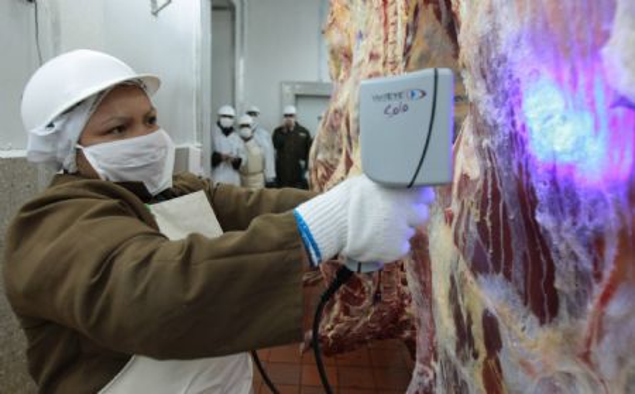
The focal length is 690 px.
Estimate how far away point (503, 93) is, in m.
1.040
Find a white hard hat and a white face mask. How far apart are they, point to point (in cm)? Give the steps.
White hard hat: at (74, 84), depth ~ 125.1 cm
White face mask: at (136, 160), depth ~ 129.3 cm
Gap in the image plane ~ 16.9 cm
Depth gap = 129.3 - 125.1 = 4.2 cm
Straight-line distance = sqrt(gap in the image plane**2 + depth gap**2) = sqrt(16.9**2 + 4.2**2) = 17.4 cm
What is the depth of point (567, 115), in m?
0.928
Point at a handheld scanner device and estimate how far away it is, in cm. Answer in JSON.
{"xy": [407, 132], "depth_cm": 93.4}
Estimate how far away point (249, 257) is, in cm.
98.8
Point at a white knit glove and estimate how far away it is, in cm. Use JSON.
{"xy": [363, 221], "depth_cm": 100.6}
